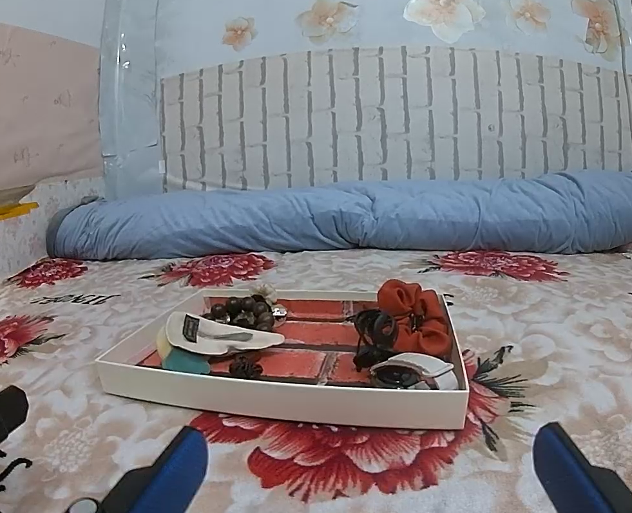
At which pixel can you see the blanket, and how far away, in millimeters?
(625, 338), 349 millimeters

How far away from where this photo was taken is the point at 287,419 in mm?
294

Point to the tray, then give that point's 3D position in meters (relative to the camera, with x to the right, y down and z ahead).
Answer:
[303,402], at (-0.011, 0.107, 0.278)

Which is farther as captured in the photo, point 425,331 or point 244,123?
point 244,123

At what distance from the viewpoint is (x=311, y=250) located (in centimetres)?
94.5

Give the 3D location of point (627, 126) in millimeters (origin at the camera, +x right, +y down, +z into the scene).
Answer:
(1115, -538, 1082)

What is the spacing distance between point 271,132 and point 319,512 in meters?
1.287

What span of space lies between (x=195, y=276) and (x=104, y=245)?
18.40 inches

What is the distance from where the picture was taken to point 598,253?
2.616ft

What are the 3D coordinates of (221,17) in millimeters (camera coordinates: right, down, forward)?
(-376, -903, 1270)

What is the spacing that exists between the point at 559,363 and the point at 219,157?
1.293 m

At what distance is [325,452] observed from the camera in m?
0.252

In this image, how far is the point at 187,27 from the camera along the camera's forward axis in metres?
1.296

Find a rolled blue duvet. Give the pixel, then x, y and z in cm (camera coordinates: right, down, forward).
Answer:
(386,215), at (16.0, -9.6, 89.7)

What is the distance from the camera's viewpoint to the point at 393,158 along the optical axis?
4.204ft

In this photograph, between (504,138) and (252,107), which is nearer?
(504,138)

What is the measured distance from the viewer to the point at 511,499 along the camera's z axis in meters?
0.182

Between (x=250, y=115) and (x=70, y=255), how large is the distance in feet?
2.480

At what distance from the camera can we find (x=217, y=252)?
3.170 feet

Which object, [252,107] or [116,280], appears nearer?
[116,280]

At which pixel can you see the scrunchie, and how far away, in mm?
(412, 302), 398 mm
